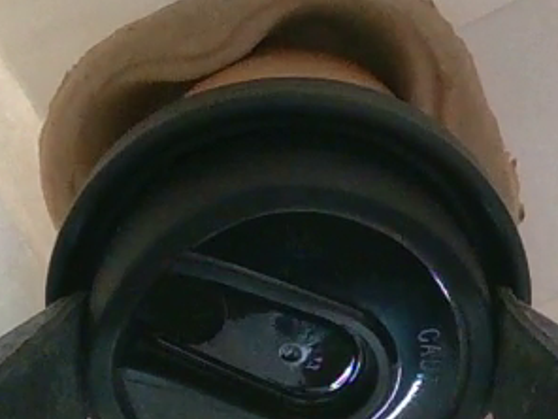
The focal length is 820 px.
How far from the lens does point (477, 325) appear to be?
0.13 metres

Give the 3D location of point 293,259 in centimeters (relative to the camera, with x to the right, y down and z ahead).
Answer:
(0.2, 0.8, 13.2)

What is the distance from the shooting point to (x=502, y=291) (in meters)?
0.14

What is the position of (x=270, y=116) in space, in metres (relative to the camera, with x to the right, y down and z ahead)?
(-0.001, -0.015, 0.133)

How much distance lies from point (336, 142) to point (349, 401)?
1.75 inches

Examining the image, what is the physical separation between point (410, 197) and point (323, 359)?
0.104 ft

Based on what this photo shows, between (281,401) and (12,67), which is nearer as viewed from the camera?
(281,401)

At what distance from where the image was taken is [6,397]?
0.10 metres

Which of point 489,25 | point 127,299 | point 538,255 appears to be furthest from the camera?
point 538,255

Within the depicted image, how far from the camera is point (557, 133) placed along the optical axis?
9.43 inches

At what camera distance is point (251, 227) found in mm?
131

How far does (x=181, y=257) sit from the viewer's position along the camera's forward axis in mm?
130

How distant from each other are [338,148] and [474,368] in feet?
0.14

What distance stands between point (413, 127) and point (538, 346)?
0.132 feet

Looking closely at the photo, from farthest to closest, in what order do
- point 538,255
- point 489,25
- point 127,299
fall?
point 538,255 > point 489,25 > point 127,299

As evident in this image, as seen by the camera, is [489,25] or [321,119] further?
[489,25]

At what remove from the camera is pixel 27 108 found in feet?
0.76

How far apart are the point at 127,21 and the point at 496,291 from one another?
0.433 feet

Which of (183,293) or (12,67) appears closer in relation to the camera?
(183,293)

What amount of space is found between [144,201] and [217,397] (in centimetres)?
3.6

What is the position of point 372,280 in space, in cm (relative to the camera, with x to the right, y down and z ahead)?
(1.5, 1.1, 13.1)

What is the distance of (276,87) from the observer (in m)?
0.13

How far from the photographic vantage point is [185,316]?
0.14 meters
